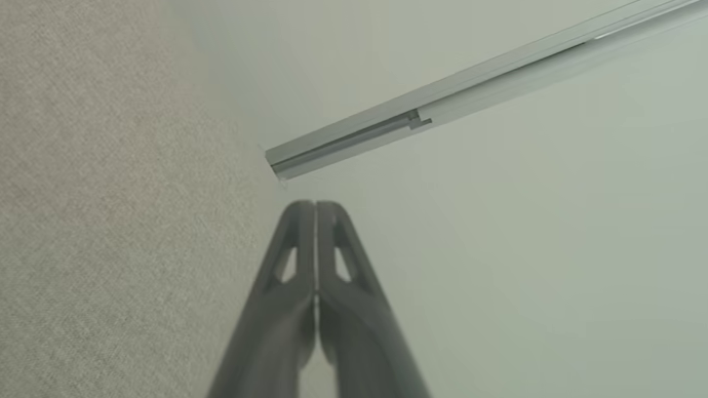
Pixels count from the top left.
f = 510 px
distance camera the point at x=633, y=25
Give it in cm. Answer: 59.8 cm
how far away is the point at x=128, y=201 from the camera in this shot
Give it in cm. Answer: 24.3 cm
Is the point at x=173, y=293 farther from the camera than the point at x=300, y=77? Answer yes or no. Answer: no
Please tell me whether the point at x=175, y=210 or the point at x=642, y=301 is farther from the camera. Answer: the point at x=642, y=301
